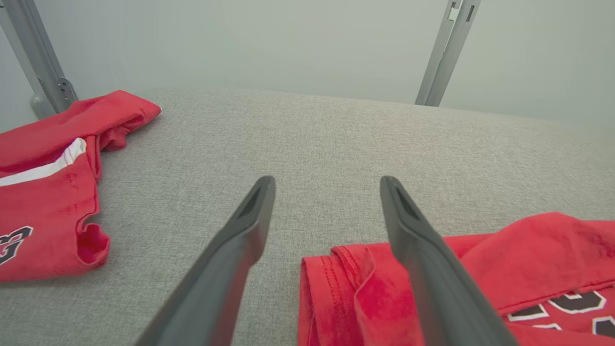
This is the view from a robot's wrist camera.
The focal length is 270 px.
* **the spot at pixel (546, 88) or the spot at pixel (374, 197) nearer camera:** The spot at pixel (374, 197).
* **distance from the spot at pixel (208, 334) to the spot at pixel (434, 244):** 0.061 metres.
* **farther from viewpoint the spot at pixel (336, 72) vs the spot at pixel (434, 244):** The spot at pixel (336, 72).
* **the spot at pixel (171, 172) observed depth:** 0.248 metres.
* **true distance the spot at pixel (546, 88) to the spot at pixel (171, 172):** 0.919 metres.
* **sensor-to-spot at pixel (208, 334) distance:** 0.058 metres.
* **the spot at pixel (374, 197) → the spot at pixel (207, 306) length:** 0.194 metres.
